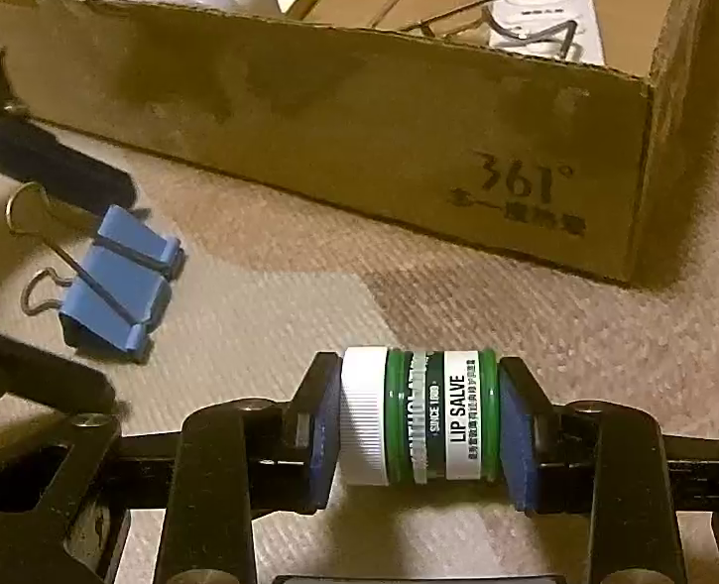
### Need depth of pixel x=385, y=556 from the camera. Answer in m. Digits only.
0.157

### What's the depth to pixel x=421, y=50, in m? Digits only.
0.162

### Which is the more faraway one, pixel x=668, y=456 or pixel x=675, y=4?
pixel x=675, y=4

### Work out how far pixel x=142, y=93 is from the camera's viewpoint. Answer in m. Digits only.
0.228

